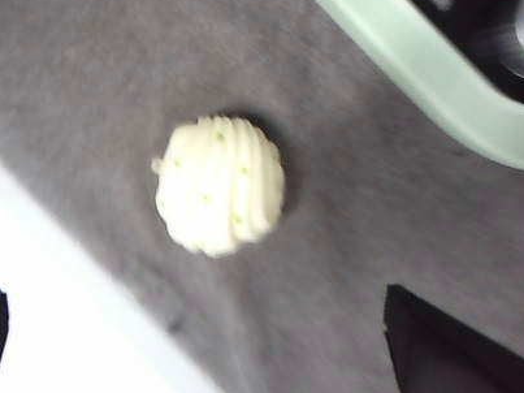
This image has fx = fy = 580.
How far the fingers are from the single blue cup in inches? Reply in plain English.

I can't find the single blue cup in this picture.

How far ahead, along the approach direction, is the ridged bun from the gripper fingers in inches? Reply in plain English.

The forward offset of the ridged bun from the gripper's fingertips along the approach axis is 4.4 inches.

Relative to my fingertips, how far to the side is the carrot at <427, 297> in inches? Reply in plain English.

I can't tell, because I don't see any carrot.

